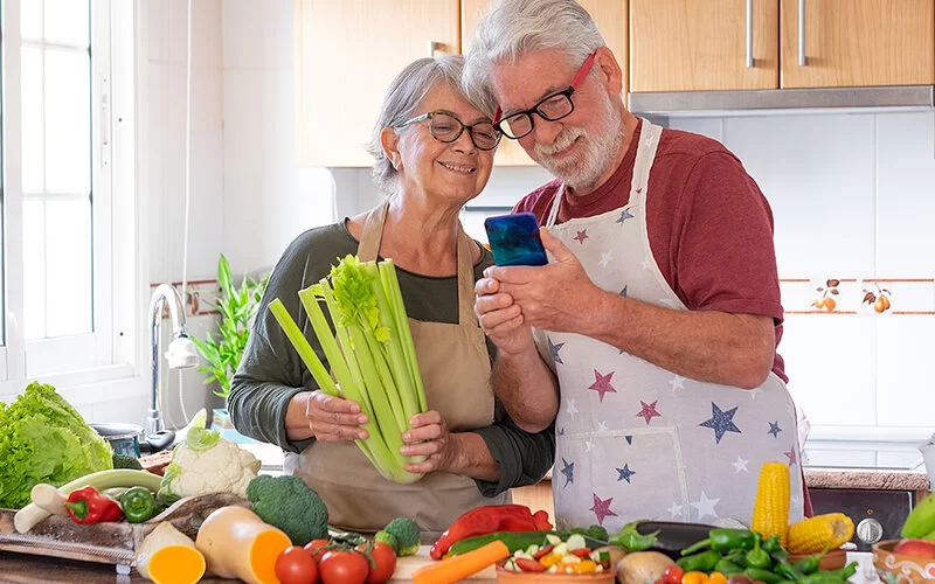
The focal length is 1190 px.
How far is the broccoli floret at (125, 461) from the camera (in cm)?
209.8
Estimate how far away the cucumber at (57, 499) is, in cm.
184.1
